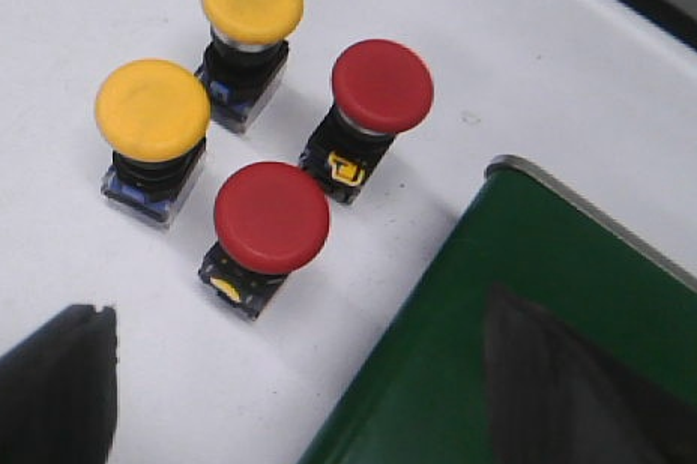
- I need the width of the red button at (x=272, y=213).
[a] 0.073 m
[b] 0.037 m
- [b] 0.037 m
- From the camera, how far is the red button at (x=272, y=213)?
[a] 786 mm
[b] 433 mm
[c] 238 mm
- [c] 238 mm
